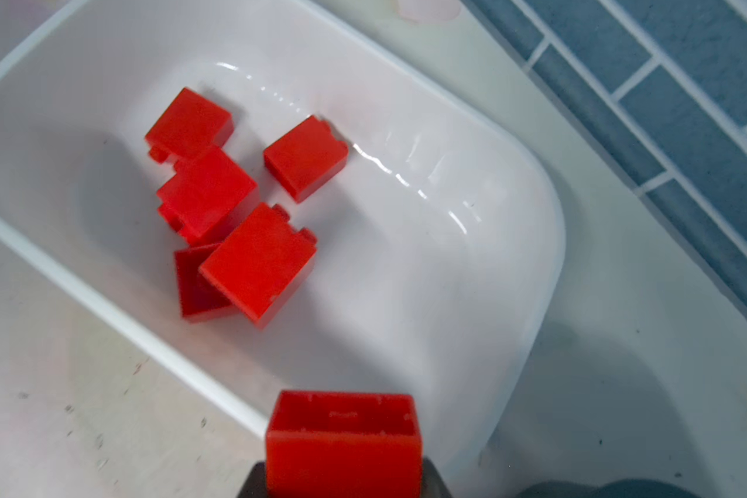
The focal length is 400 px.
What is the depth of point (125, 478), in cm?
18.6
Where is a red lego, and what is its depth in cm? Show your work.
Position in the image: (306, 157)
Edge pixels: (277, 180), (332, 135)
Span in pixels = √((332 − 277)² + (180 − 135)²) = 71 px
Actual span ≈ 4.1 cm
Distance from the camera = focal length × actual span ÷ span in pixels = 400 × 4.1 ÷ 71 = 23.1 cm
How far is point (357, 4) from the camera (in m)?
0.289
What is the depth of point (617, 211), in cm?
26.6
